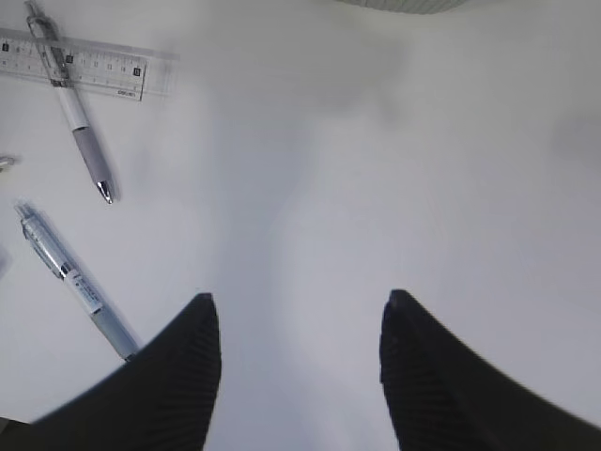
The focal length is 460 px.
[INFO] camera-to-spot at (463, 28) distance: 316mm
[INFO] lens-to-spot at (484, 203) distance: 325mm
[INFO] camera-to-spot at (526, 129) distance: 320mm
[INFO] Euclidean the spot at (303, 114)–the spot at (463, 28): 122mm
